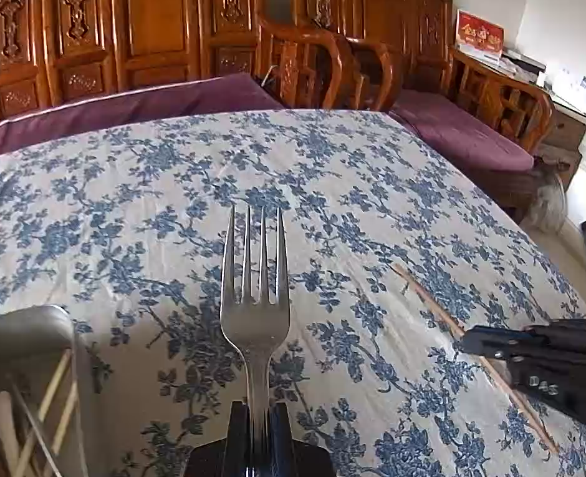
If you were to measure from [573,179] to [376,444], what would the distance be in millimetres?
1862

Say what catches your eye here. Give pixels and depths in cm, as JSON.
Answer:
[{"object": "chopstick", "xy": [426, 297], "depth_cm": 34.9}, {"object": "purple-cushioned bench", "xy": [466, 135], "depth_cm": 102.8}, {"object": "steel fork", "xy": [256, 326], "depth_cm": 14.4}, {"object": "blue floral cloth", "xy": [136, 219], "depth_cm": 38.3}]

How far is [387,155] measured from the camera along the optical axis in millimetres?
586

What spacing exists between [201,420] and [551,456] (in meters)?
0.287

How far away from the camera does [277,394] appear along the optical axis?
0.250 metres

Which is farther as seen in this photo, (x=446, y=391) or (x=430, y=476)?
(x=446, y=391)

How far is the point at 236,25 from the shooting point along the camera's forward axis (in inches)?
44.22

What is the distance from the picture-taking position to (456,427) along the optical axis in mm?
245

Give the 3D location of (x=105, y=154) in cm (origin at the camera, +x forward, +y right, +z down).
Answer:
(49.4, -26.0, -13.0)

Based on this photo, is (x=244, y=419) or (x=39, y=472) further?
(x=39, y=472)

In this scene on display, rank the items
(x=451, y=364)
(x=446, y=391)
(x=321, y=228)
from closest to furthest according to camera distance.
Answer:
(x=446, y=391), (x=451, y=364), (x=321, y=228)

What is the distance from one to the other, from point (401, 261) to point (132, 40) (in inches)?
42.87

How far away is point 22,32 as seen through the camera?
849 millimetres

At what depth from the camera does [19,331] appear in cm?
21.6

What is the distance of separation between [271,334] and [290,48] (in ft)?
3.213

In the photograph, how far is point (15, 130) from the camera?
840mm

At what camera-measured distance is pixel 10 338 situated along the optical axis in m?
0.214

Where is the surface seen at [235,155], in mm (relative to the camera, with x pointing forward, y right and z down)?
(513, -75, -114)
